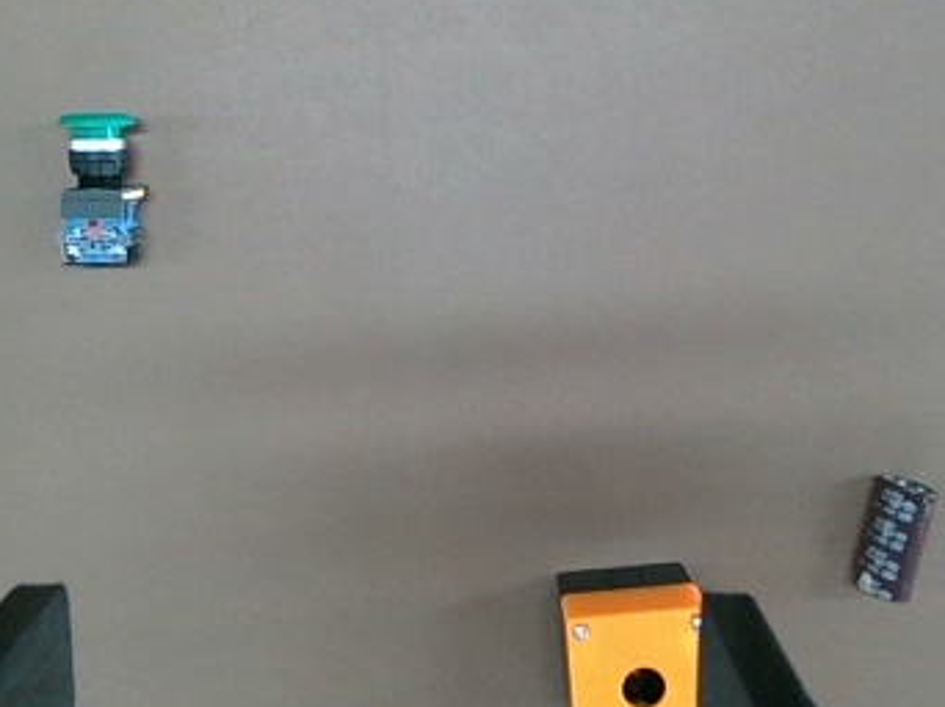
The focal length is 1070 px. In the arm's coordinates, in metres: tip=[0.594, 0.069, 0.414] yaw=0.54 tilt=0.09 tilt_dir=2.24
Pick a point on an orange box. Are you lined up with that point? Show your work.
Orange box: at (636, 669)
Going straight down, the gripper lands at: (448, 317)
Offset right in the picture ≈ 0.095 m
Offset up in the picture ≈ -0.175 m
Picture right, in the arm's axes = (cos(yaw), sin(yaw)) = (cos(0.54), sin(0.54)) = (0.858, 0.514)
Picture up, in the arm's axes = (-sin(yaw), cos(yaw)) = (-0.514, 0.858)
Move = offset right * picture right + offset up * picture up = 0.095 * (0.858, 0.514) + (-0.175) * (-0.514, 0.858) = (0.171, -0.101) m
Target = tip + move = (0.594, 0.069) + (0.171, -0.101) = (0.765, -0.032) m
Distance to move = sqrt(0.171^2 + (-0.101)^2) = 0.199 m
Lined up (within 0.02 m)? 0.199 >= 0.02, so no
